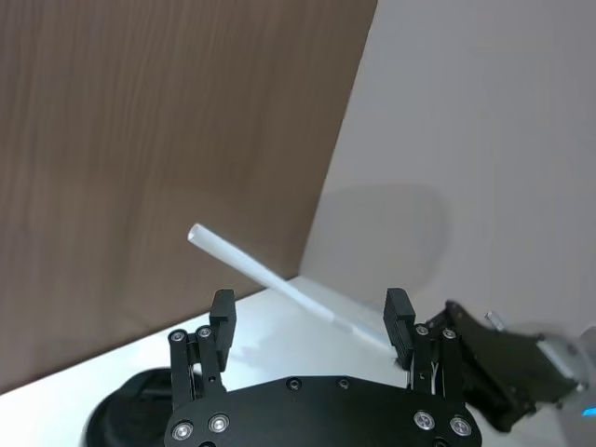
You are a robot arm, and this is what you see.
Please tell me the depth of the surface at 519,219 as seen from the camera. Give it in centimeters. Its depth is about 60.8cm.
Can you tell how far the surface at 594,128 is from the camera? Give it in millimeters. Close to 533mm.
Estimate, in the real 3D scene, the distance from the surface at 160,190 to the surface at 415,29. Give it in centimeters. About 51.7cm apart.
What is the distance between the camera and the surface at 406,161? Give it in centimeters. About 68.8cm.
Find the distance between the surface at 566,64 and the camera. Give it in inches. About 21.0in from the camera.
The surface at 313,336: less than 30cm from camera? no
